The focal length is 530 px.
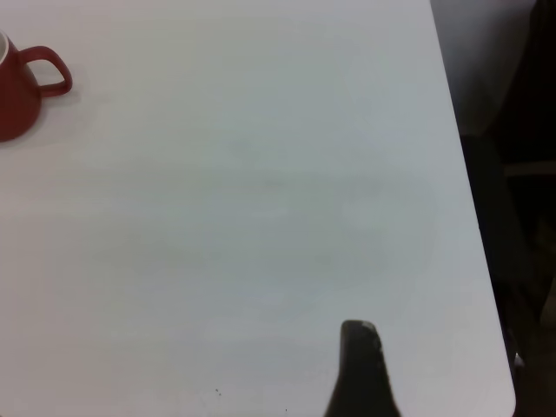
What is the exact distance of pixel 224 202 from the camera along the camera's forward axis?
517mm

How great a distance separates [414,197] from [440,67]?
0.180 m

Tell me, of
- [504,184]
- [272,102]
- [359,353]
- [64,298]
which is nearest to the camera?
[359,353]

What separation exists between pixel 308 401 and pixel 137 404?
13.8 cm

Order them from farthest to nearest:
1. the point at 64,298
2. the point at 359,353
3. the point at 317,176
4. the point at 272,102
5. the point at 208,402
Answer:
the point at 272,102
the point at 317,176
the point at 64,298
the point at 208,402
the point at 359,353

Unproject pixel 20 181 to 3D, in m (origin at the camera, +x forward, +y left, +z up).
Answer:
(0.522, 0.247, 0.031)

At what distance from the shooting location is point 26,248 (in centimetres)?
48.9

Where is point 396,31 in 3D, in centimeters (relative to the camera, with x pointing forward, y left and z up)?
(63.2, -14.6, 21.5)

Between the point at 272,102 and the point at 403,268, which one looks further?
the point at 272,102

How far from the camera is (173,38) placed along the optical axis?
616mm

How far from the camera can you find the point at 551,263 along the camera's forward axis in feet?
2.736

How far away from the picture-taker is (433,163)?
545 mm

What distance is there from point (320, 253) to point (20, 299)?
0.269 m

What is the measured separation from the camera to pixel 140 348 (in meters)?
0.449

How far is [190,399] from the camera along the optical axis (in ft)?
1.413

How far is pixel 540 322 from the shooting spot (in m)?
0.749

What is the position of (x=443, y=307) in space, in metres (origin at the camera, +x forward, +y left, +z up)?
(0.473, -0.151, -0.085)

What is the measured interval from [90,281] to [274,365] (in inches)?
7.08

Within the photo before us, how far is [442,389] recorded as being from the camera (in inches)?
17.32

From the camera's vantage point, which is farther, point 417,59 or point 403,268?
point 417,59

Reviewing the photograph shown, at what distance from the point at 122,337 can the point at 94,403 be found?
5.5cm

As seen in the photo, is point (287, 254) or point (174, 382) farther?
point (287, 254)

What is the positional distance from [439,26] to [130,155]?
564mm
